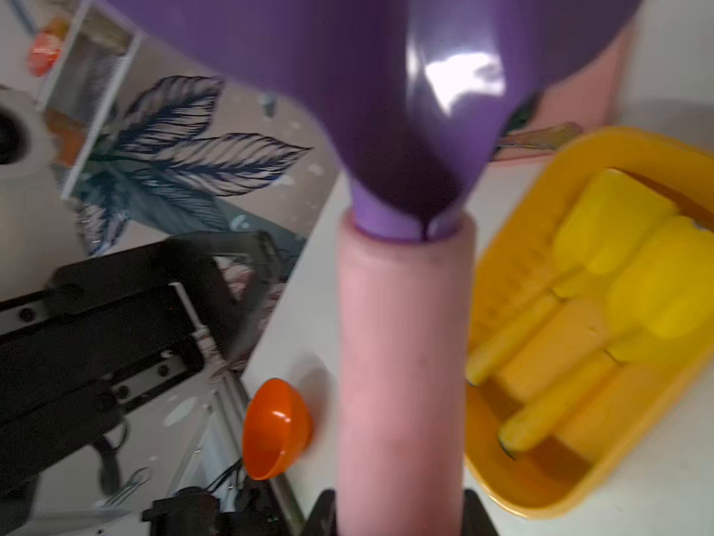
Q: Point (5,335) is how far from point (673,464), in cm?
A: 35.0 cm
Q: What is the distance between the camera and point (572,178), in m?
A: 0.313 m
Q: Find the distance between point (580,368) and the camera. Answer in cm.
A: 28.8 cm
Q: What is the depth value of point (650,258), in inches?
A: 10.5 in
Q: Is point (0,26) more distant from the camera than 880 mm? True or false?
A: false
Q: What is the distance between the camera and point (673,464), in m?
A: 0.239 m
